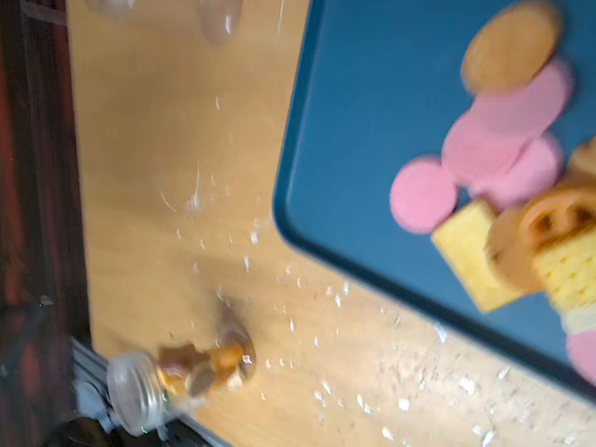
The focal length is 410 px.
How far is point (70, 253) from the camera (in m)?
0.762
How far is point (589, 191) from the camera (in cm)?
19.1
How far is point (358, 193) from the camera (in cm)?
29.8
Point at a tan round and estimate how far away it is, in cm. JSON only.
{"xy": [511, 48], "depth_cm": 21.4}
